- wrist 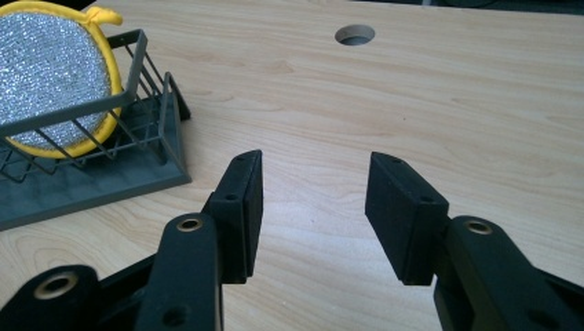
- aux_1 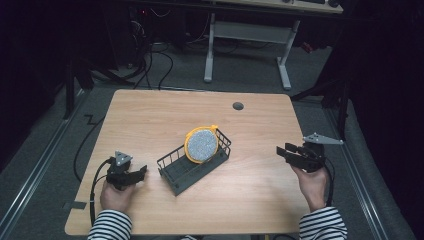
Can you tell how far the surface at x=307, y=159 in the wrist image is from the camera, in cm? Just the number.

26.9

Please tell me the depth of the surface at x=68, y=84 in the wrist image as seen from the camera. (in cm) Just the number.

22.8

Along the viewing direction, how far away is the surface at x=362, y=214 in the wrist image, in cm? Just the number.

23.0

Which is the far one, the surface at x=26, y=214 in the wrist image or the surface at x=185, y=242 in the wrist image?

surface at x=26, y=214 in the wrist image

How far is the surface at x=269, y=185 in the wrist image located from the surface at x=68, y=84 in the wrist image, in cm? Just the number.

17.4

